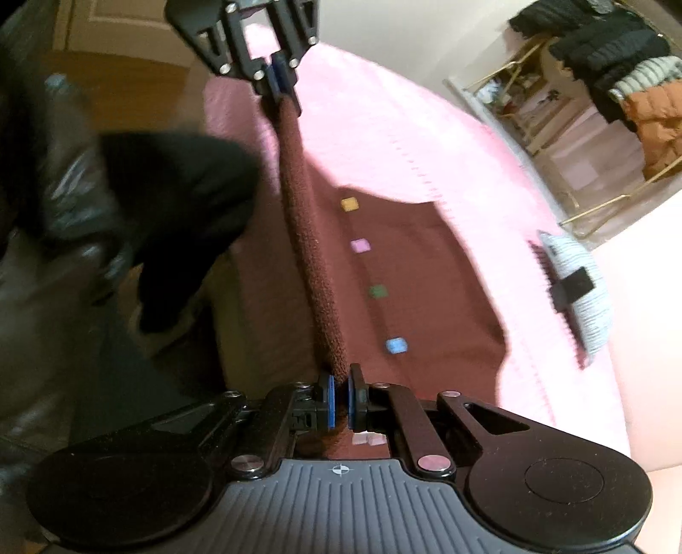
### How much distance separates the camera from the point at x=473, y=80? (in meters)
1.70

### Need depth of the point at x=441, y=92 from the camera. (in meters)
1.73

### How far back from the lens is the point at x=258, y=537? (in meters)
0.04

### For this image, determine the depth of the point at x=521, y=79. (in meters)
1.67

